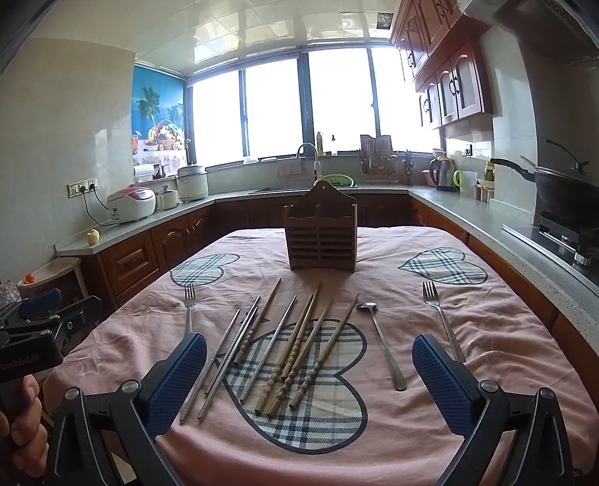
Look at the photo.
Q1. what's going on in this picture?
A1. a gripper is over a pink-covered table in a kitchen, with chopsticks, forks, a spoon and a brown slatted holder laid out on it.

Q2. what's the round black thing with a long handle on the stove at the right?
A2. a wok

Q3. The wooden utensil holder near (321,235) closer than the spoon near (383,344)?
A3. Nope.

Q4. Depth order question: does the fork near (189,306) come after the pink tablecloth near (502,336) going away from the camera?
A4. Yep.

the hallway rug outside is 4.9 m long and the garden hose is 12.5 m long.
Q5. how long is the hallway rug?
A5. the hallway rug is 4.9 m long.

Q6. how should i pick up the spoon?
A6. grip it by the middle of its handle

